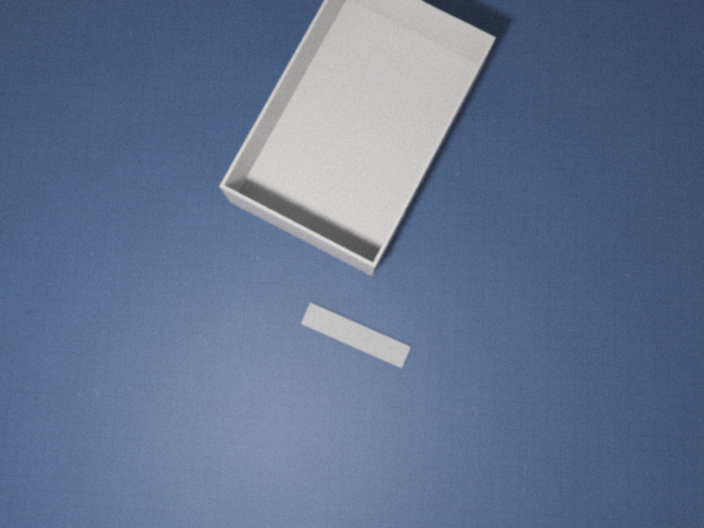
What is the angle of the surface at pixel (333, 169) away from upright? ~90 degrees
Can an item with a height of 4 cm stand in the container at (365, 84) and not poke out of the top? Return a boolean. true
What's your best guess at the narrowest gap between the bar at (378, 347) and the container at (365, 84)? ~5 cm
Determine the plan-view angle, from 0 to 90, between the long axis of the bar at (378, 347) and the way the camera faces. ~67 degrees
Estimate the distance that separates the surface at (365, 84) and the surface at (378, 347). ~27 cm
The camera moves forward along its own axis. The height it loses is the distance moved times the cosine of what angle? ~8 degrees
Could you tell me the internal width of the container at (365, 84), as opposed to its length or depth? ~16 cm
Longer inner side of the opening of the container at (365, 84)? ~25 cm
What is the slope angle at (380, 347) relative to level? ~0 degrees
